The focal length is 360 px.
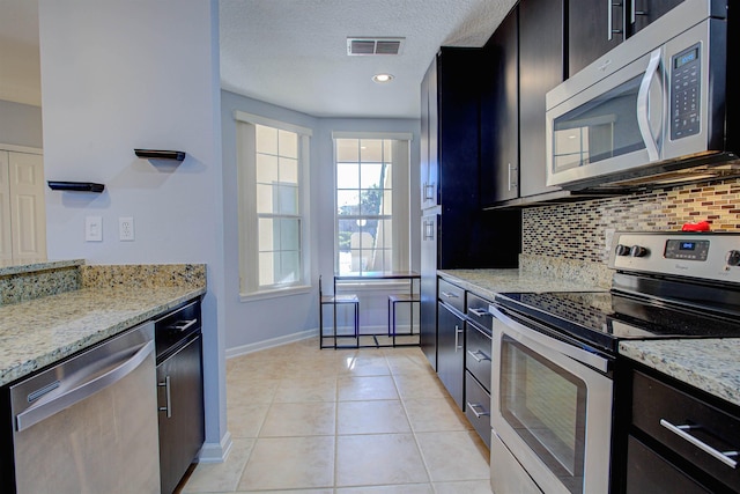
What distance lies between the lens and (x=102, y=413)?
3.46 ft

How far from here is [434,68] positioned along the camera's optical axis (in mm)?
2703

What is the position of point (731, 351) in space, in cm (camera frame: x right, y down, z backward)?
(82, 24, -81)

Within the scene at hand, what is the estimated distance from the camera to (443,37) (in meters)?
2.46

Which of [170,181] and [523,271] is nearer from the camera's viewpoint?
[170,181]

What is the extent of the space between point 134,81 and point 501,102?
2078mm

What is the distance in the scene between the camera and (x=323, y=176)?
423 centimetres

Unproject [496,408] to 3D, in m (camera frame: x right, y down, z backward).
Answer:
(0.57, 0.73, -1.61)

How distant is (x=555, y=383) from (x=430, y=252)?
1.71 m

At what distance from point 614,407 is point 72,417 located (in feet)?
4.63

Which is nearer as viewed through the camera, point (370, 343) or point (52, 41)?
point (52, 41)

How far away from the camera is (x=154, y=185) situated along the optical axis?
1840mm

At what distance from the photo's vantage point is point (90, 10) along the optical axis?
1776 millimetres

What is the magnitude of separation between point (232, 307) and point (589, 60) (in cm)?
338

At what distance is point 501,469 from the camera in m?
1.55

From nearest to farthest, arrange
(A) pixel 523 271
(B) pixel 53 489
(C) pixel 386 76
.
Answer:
1. (B) pixel 53 489
2. (A) pixel 523 271
3. (C) pixel 386 76

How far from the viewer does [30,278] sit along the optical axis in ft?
5.07

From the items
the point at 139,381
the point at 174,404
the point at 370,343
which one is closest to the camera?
the point at 139,381

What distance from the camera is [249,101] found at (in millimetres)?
3604

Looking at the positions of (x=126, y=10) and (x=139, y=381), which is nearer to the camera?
(x=139, y=381)

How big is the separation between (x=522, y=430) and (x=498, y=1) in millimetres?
2270

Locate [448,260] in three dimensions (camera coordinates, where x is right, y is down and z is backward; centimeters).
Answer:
(57, 10, -262)

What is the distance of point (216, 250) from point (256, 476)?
1.15 metres
